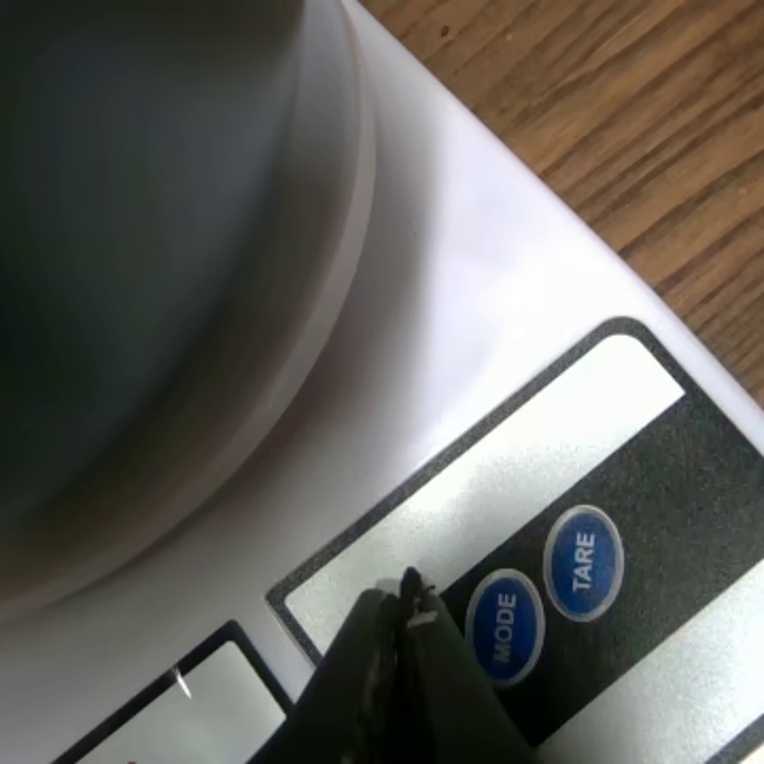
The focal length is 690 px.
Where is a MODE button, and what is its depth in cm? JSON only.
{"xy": [504, 624], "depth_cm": 9.6}
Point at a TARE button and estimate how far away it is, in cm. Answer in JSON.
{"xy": [582, 561], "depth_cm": 9.6}
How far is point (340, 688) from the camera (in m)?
0.066
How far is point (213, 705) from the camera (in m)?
0.098
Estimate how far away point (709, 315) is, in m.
0.121
